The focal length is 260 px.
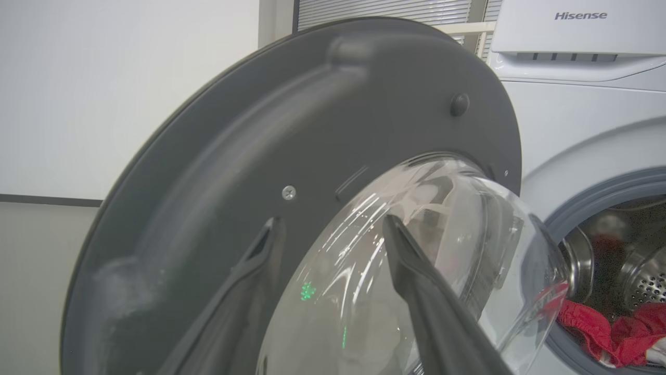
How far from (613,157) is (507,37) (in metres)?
0.204

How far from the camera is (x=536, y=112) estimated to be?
1.089 feet

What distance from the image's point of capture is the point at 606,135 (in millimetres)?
299

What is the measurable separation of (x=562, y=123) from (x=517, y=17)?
0.153 metres

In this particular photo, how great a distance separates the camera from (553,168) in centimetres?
34.2

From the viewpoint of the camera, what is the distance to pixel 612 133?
0.295 meters

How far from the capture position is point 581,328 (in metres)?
0.382

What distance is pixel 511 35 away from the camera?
0.332 m

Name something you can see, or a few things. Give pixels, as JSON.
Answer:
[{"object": "door", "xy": [292, 130]}, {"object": "white wall", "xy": [103, 94]}]

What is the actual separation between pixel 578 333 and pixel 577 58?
1.373ft

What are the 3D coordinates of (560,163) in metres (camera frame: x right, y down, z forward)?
(0.310, -0.025, 0.335)

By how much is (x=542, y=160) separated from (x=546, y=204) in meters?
0.065

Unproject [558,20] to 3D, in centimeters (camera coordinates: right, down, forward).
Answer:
(28.3, -20.4, 30.0)

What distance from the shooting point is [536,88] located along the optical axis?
327 mm

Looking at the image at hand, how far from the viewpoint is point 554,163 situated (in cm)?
33.9
